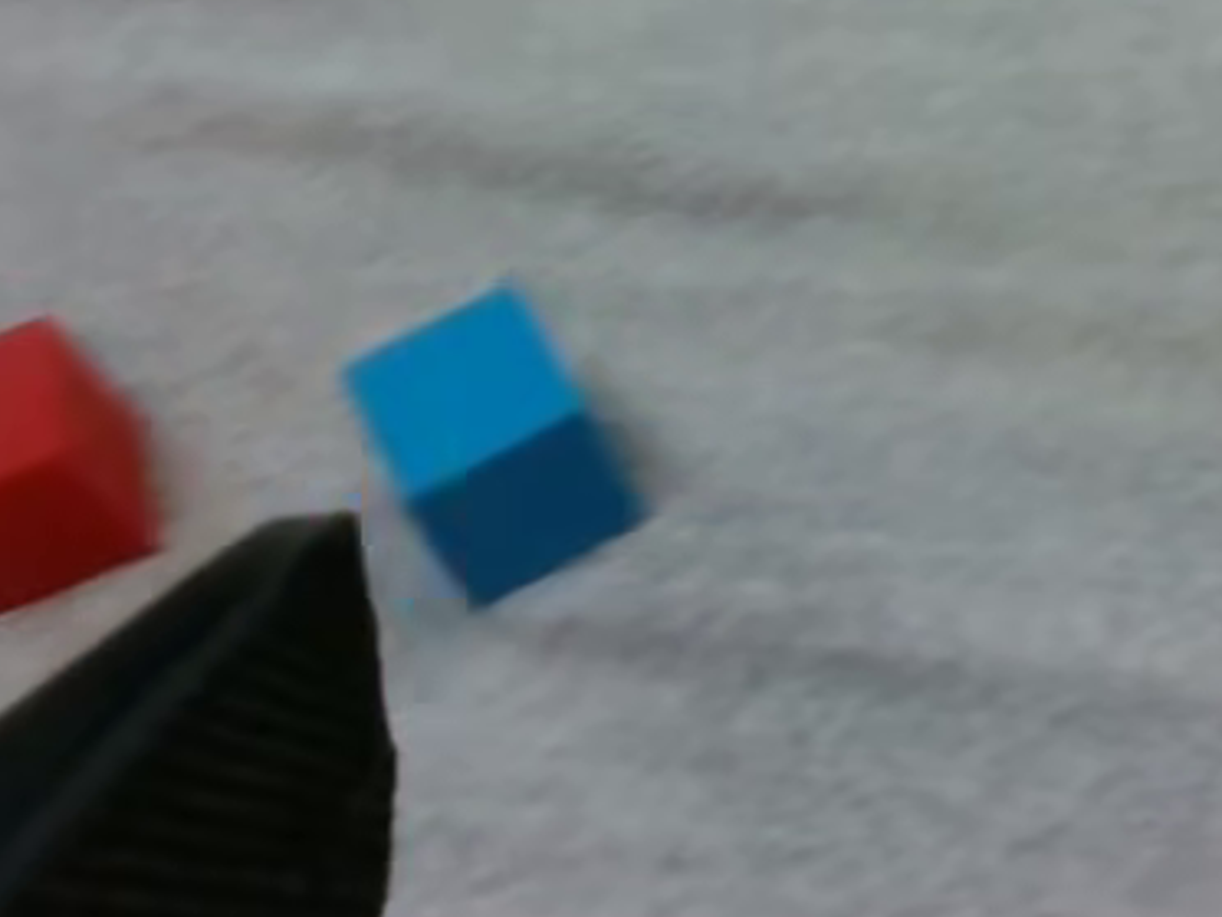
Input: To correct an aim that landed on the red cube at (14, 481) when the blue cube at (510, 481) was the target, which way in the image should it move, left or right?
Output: Right
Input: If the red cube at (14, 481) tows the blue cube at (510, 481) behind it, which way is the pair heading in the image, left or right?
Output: Left
